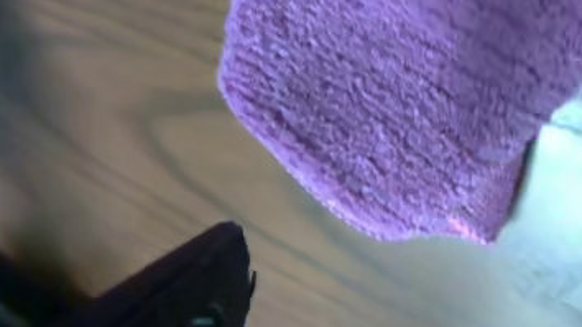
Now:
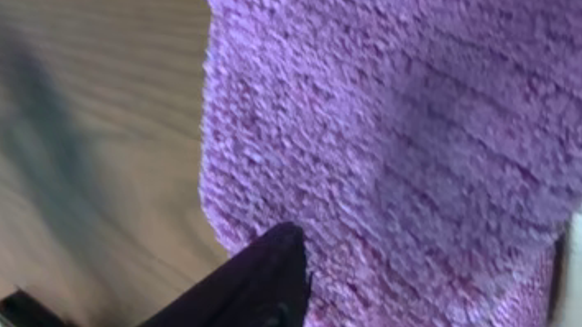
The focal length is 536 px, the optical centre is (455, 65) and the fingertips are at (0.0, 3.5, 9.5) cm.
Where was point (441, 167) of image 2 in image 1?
[458, 66]
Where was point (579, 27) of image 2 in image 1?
out of view
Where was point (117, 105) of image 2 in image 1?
[85, 10]
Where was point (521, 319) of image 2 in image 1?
[491, 205]
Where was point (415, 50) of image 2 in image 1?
out of view
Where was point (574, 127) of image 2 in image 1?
[573, 38]
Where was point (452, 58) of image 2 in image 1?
out of view
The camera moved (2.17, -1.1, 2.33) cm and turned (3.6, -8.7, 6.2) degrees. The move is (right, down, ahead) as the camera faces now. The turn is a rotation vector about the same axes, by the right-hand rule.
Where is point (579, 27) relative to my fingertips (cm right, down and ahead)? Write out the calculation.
In image 1: out of view, so can't triangulate
Depth ≈ 9.0 cm
Right of the camera = (x - centre x) × depth / focal length = (579 - 455) × 9.0 / 536 = 2.1 cm
Down from the camera = (y - centre y) × depth / focal length = (27 - 65) × 9.0 / 536 = -0.6 cm
Offset = (right, down, depth) - fingertips = (2.1, -0.6, 9.0) - (0.0, 3.5, 9.5) = (2.1, -4.1, -0.5) cm
Would the fingertips close on that exact spot? no
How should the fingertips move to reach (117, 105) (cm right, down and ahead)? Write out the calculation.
In image 1: (85, 10)
Lens distortion: small
With the camera's turn undone = (85, 10) rotated by (-3.6, 8.7, -6.2) degrees = (193, 80)
Parallax in x = 193 - 117 = 76 px
Pixels from centre = 193 - 455 = -262 px
Depth = (focal length × move right - pixels from centre × move ahead) / parallax = (536 × 2.17 - (-262) × 2.33) / 76 = (1163.12 - (-610.46)) / 76 = 1773.58 / 76 = 23.3 cm
Right of the camera ≈ -14.9 cm
Down from the camera ≈ 1.8 cm
Offset = (right, down, depth) - fingertips = (-14.9, 1.8, 23.3) - (0.0, 3.5, 9.5) = (-14.9, -1.7, 13.8) cm
Would the fingertips close on that exact spot? no
